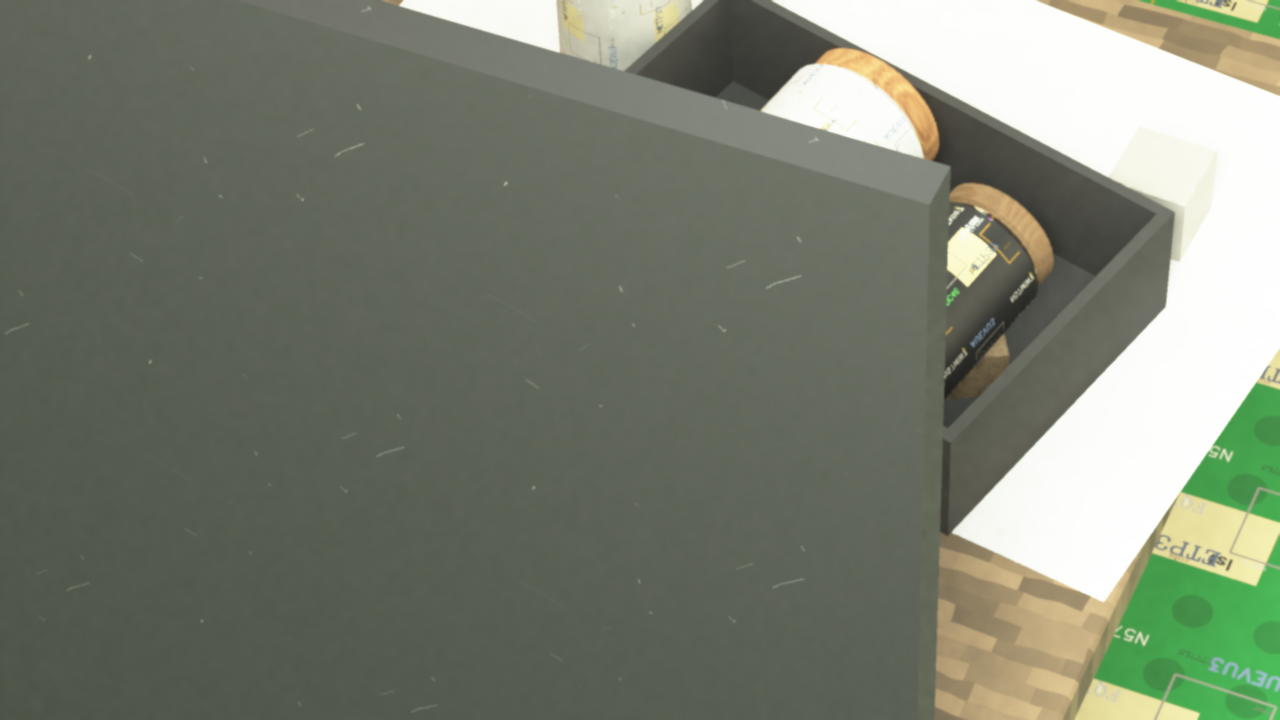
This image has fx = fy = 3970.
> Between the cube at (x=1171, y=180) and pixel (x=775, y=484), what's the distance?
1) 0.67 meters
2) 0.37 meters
1
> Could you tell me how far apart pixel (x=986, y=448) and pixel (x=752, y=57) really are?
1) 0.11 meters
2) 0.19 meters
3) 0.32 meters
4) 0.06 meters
3
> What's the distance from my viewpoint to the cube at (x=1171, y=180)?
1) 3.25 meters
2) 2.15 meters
2
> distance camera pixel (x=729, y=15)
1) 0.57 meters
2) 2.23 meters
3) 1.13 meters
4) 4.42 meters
2
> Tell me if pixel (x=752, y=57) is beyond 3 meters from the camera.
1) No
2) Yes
1
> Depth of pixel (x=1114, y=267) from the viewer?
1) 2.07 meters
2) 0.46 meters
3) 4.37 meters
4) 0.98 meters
1
